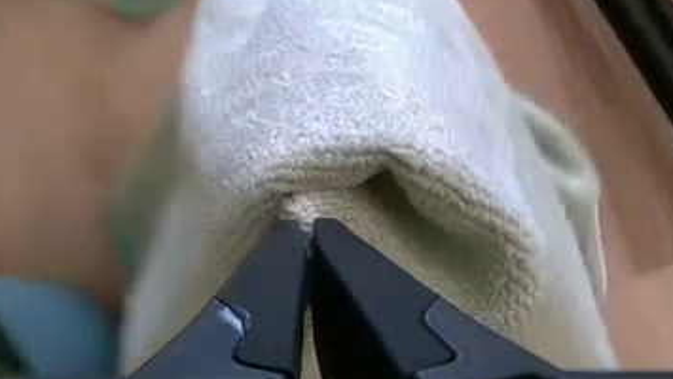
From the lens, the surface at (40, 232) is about 0.309 metres away.
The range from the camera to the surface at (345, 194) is 0.119 metres.
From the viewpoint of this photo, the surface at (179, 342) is 0.063 metres away.
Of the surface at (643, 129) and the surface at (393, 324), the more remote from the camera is the surface at (643, 129).
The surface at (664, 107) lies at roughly 0.304 metres from the camera.
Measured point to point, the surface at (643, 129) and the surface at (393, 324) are 0.274 metres apart.
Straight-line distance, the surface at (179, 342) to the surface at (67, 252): 0.275 metres.
